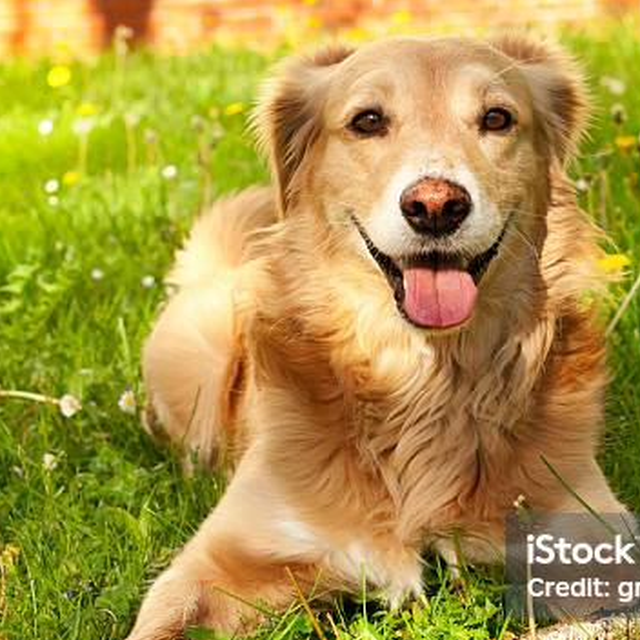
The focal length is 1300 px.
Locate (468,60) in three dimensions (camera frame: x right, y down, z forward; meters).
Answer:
(0.32, -0.56, 2.82)

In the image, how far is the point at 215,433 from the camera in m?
3.31

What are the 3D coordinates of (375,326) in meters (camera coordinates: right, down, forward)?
(0.12, 0.01, 2.79)

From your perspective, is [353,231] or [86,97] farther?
[86,97]

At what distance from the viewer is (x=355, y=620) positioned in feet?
8.12

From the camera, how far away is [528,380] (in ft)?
8.96

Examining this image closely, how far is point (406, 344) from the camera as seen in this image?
2.77 m

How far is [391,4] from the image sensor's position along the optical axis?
10.2 metres

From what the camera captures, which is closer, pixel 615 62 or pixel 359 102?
pixel 359 102

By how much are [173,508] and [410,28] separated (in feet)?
23.9

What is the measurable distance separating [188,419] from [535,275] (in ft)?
3.46

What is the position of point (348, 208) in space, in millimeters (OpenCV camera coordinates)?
(61, -240, 2805)

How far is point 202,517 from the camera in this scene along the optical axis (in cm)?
299

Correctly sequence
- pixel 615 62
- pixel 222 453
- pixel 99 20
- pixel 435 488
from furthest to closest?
pixel 99 20 > pixel 615 62 > pixel 222 453 > pixel 435 488

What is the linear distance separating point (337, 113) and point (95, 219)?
191 cm

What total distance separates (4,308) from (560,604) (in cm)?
214

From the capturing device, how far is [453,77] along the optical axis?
9.10 feet

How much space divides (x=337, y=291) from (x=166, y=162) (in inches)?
99.5

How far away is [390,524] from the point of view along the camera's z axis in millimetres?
2557

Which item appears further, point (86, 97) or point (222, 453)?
point (86, 97)

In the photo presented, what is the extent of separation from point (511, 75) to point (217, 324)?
109 centimetres

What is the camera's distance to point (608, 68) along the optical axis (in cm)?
611

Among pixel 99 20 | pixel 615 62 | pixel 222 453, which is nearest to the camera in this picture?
pixel 222 453
